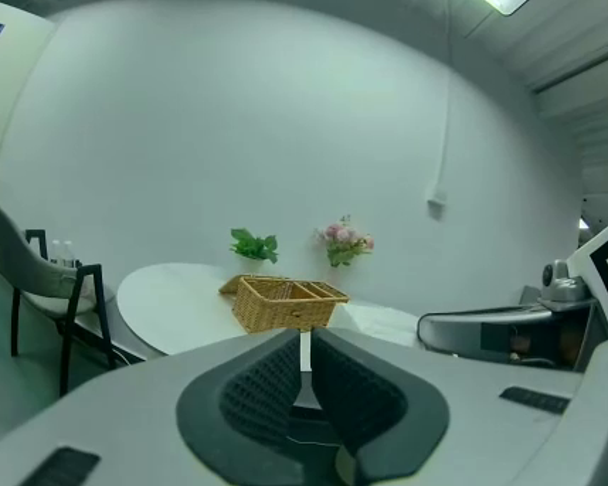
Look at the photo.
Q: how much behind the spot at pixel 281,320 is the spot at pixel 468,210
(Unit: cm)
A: 55.6
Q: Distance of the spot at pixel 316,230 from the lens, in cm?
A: 94.9
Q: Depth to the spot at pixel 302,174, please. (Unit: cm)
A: 91.5
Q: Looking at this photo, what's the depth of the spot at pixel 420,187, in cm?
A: 97.7
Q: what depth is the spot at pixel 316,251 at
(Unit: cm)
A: 96.1
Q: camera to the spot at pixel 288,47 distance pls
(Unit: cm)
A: 83.3
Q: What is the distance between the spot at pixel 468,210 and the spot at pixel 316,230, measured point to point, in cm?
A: 88.3
